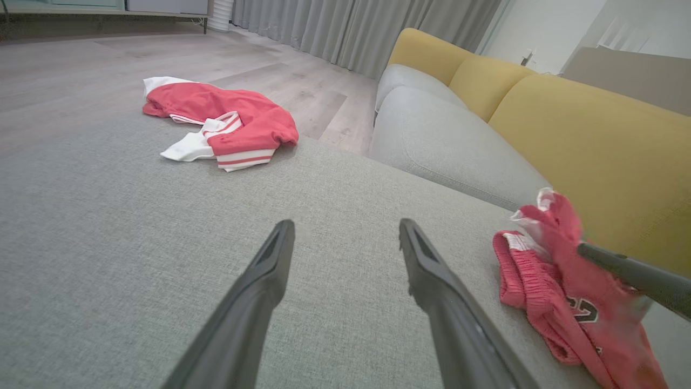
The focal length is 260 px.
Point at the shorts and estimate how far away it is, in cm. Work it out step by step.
Position in the image: (567, 281)
Edges: (541, 336), (618, 280)
Span in the image = sqrt((618 - 541)^2 + (336 - 280)^2) = 95 px
Actual span ≈ 7.8 cm
Distance from the camera = focal length * actual span / span in the image = 260 * 7.8 / 95 = 21.3 cm
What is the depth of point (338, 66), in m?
3.394
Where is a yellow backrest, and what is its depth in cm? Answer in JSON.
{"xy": [594, 135], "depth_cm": 80.7}
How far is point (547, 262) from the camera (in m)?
0.242
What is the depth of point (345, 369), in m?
0.173
